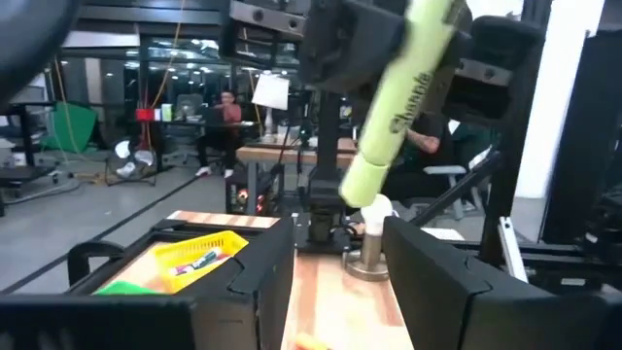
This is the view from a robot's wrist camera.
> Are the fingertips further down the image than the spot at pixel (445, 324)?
no
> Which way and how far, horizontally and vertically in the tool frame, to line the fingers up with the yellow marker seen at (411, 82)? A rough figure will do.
3cm to the right and 5cm up
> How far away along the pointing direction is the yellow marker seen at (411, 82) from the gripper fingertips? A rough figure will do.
about 3cm
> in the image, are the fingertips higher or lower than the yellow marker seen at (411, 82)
lower
